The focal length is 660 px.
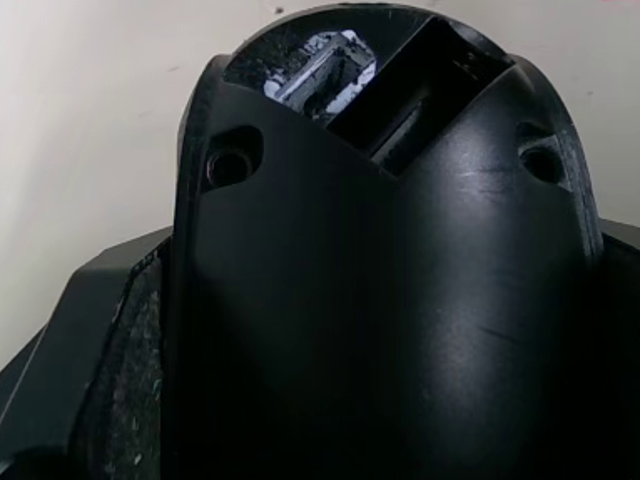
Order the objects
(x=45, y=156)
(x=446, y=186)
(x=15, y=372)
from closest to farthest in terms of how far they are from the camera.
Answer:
(x=15, y=372) < (x=446, y=186) < (x=45, y=156)

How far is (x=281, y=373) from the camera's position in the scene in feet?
0.257

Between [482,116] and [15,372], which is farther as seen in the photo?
[482,116]

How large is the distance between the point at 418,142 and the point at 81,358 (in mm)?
53

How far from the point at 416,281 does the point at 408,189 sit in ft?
0.039

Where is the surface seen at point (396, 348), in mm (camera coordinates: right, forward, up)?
(9, 80, -13)

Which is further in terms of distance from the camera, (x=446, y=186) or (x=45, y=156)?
(x=45, y=156)

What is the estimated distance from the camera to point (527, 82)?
9.7cm

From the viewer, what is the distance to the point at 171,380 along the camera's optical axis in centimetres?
8.0

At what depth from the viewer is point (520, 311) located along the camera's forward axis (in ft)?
0.271

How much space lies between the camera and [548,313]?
8.3cm

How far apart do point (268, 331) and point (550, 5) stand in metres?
0.174

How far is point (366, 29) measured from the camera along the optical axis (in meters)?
0.098

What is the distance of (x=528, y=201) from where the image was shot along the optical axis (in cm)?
8.7

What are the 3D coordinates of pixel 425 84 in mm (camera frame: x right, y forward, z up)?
(16, 99, 24)

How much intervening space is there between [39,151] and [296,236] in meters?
0.123

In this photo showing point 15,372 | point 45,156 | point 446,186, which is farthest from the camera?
point 45,156

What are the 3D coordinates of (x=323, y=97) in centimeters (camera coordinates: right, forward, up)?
(0.0, 9.3, 2.0)

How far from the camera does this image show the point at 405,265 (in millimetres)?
82

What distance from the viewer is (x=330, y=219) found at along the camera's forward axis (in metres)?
0.084

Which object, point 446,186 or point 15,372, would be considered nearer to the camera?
point 15,372

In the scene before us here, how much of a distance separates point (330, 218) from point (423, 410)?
2.5 cm
